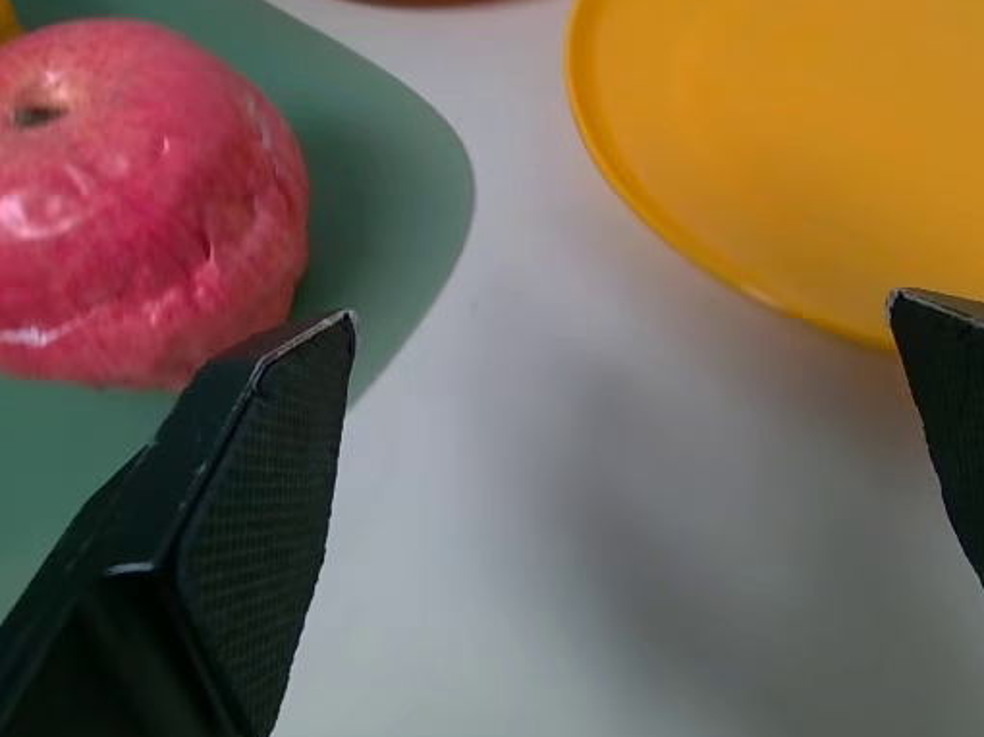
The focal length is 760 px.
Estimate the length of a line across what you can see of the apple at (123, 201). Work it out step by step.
True size ~ 7.5 cm
Edges: (123, 20), (123, 386)
Size in pixels = 386 - 20 = 366 px
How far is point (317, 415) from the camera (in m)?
0.085
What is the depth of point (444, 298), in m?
0.202
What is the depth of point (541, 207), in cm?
21.7
